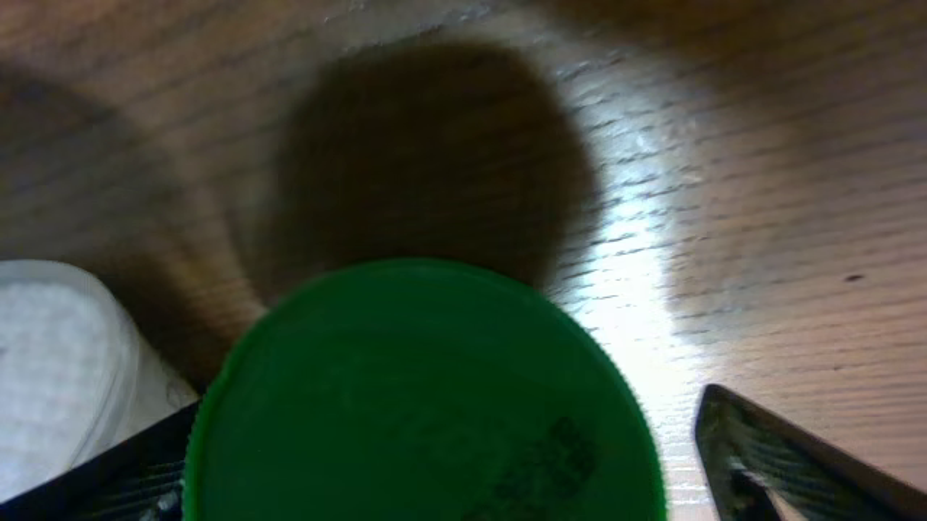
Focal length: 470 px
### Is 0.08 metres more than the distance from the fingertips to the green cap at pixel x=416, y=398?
yes

